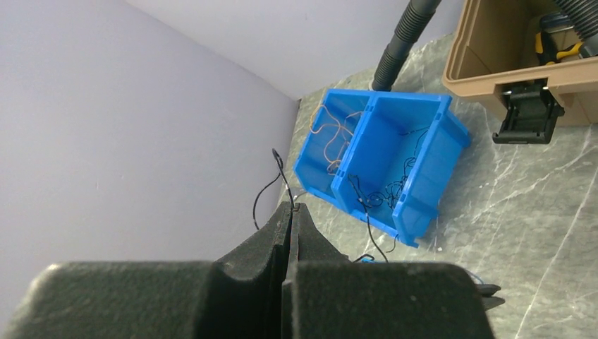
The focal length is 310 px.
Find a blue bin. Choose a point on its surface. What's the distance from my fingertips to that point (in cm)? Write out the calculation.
Where the fingertips would meet: pixel (292, 206), depth ~ 14.9 cm
Blue bin: pixel (410, 141), depth ~ 62.0 cm
Forward = object depth - fingertip depth = 62.0 - 14.9 = 47.1 cm
Right of the fingertips ~ 22.0 cm
Down from the fingertips ~ -7.2 cm
Total distance = sqrt(forward**2 + right**2 + down**2) = sqrt(47.1**2 + 22.0**2 + (-7.2)**2) = 52.5 cm
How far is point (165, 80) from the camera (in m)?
0.800
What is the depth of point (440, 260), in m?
0.503
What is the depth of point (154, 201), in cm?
75.2
